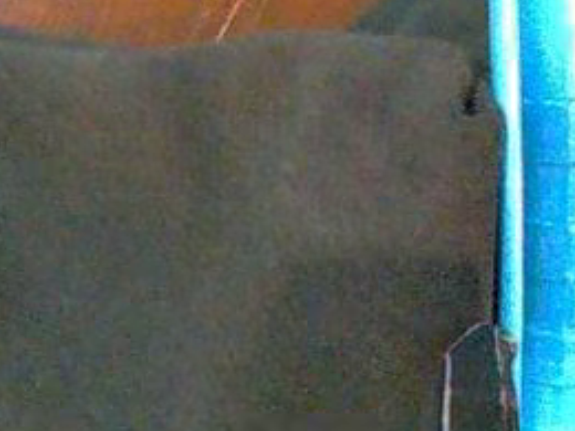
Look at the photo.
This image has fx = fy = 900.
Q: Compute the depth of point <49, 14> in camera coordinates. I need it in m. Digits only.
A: 0.258
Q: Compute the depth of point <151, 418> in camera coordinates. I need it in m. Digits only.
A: 0.138
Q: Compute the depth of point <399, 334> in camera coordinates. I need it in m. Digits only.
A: 0.120
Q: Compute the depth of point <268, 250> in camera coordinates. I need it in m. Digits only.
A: 0.131
